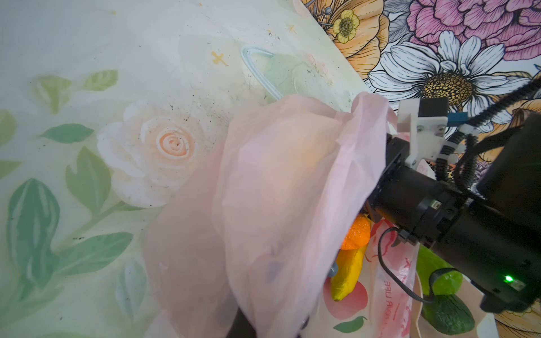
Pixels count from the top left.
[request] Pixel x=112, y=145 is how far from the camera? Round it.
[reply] Approx. 16 centimetres.
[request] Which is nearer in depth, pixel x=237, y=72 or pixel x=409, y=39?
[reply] Pixel x=237, y=72.
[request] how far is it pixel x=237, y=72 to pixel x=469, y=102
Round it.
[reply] Approx. 58 centimetres.
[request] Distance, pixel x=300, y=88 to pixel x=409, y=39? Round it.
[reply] Approx. 31 centimetres.
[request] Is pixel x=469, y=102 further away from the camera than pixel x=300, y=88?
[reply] Yep.
